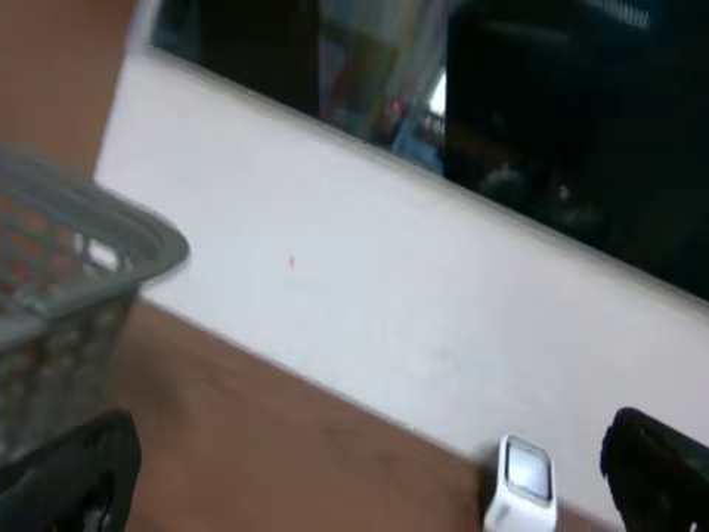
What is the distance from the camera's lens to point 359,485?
0.62m

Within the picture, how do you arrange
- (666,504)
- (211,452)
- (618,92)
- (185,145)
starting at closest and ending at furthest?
1. (666,504)
2. (211,452)
3. (618,92)
4. (185,145)

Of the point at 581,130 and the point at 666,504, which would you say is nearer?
the point at 666,504

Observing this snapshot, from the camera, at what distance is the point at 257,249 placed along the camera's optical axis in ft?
2.52

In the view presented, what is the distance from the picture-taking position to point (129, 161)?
776mm

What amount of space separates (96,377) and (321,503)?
327 millimetres

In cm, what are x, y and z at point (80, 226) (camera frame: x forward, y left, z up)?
(39.6, 22.3, 3.2)

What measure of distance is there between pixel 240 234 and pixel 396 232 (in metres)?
0.25

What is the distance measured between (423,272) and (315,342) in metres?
0.21

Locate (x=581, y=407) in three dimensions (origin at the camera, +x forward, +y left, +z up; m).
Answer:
(0.726, -0.351, -0.218)

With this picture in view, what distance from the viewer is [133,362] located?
2.166ft

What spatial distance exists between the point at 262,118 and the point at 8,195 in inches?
15.26

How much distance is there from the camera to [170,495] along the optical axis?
49.8 centimetres

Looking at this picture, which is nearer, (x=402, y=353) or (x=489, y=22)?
(x=489, y=22)

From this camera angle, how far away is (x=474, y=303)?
0.72 meters

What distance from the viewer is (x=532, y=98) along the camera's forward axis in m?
0.67

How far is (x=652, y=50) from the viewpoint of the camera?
2.044ft
